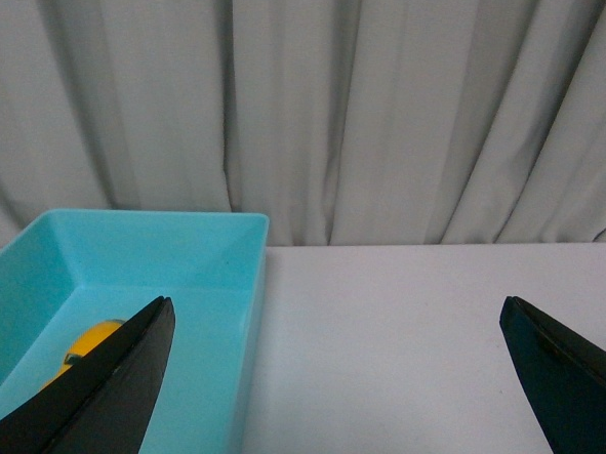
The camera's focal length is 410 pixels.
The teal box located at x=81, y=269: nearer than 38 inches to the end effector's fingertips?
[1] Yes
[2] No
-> [1] Yes
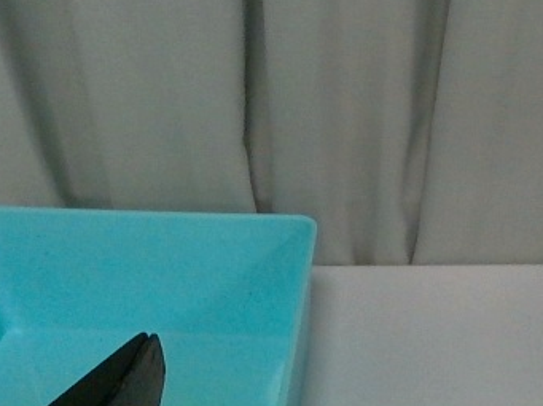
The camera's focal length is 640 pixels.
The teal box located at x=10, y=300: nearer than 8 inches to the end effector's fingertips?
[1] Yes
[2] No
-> [2] No
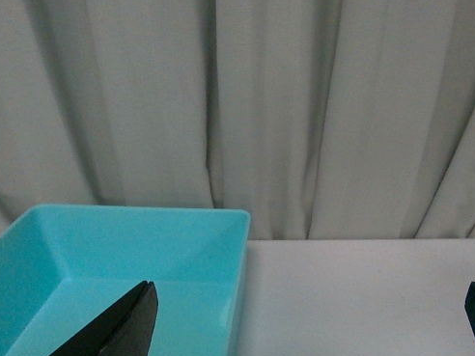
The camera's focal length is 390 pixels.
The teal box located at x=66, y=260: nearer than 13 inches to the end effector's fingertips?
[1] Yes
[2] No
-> [2] No
